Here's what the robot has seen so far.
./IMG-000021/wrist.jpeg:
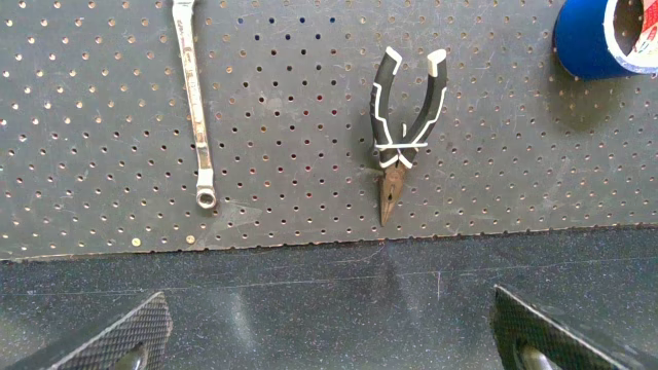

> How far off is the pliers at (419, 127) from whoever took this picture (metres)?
0.272
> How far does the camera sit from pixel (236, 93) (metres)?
0.292
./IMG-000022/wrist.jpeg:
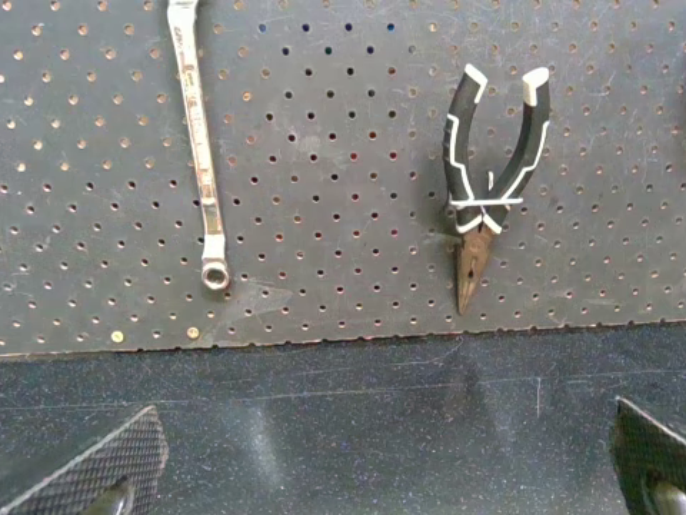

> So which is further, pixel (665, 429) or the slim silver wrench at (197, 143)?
slim silver wrench at (197, 143)
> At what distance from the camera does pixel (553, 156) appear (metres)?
0.302
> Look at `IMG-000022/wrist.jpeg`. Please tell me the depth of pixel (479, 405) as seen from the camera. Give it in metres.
0.281
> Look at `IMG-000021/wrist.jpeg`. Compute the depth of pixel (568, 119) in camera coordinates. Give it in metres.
0.321
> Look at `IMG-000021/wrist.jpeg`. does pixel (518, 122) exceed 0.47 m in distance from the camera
nope
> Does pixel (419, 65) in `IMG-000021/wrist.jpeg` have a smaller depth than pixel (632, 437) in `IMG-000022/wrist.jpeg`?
nope
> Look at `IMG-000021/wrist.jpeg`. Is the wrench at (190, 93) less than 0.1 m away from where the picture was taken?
nope
